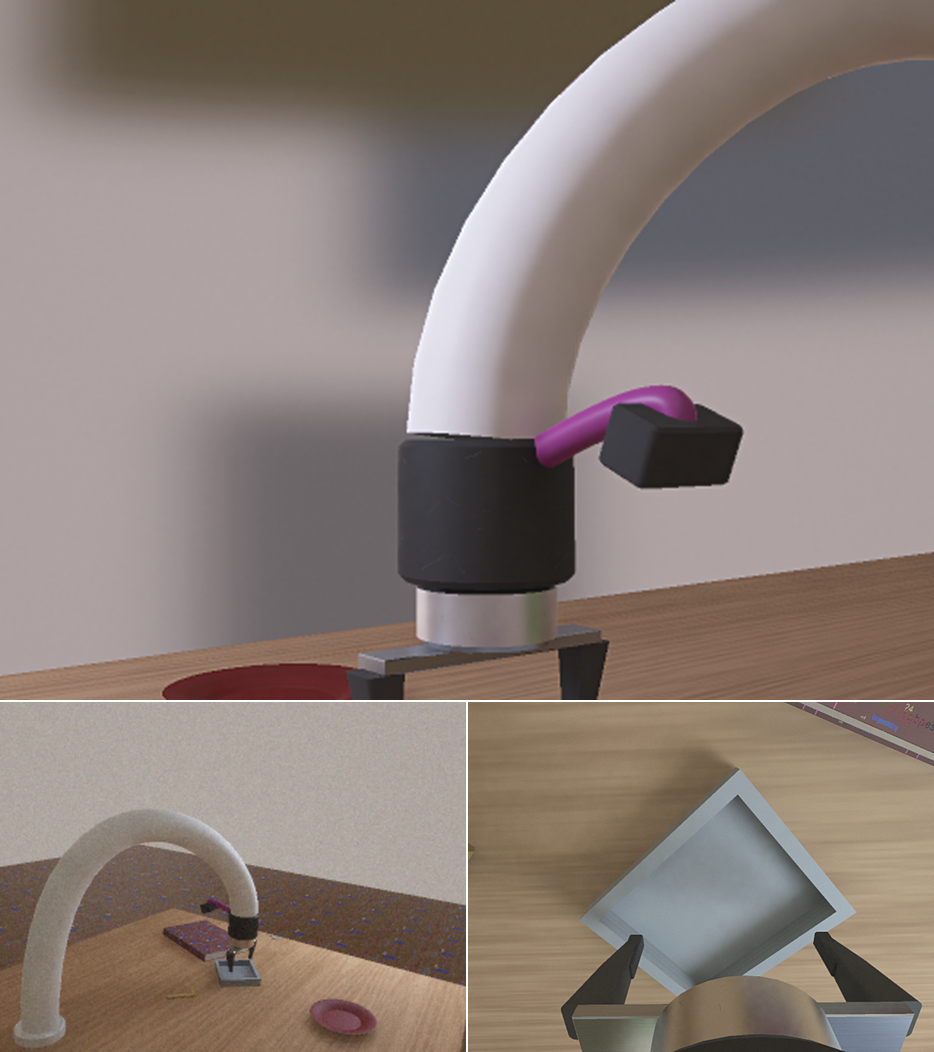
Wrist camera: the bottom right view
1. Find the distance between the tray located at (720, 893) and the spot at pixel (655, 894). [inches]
1.5
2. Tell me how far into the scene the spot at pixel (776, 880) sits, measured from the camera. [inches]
6.5
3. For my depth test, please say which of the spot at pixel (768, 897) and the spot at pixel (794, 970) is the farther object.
spot at pixel (794, 970)
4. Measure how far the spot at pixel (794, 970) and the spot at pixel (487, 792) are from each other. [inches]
8.3
